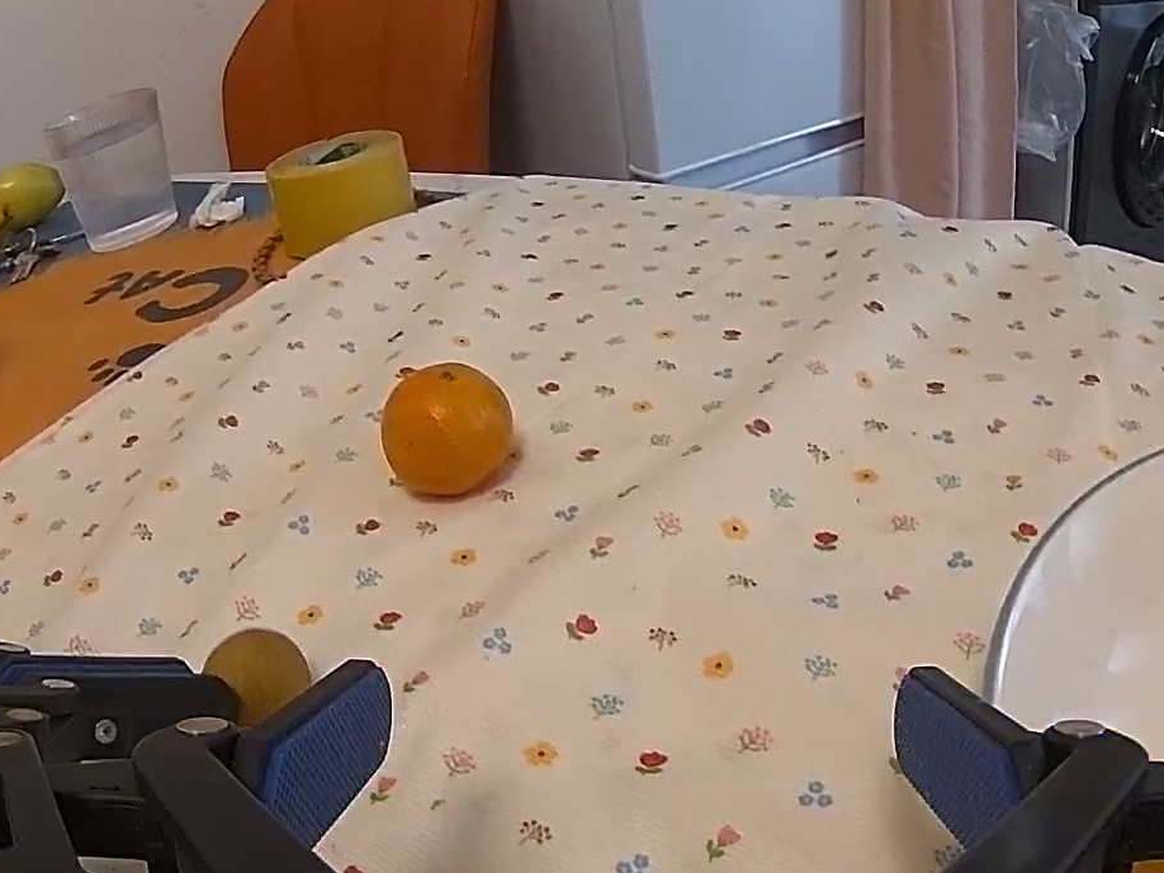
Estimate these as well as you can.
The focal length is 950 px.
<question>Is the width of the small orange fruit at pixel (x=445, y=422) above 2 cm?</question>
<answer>Yes.</answer>
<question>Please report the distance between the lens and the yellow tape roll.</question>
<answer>Roughly 46.8 cm.</answer>
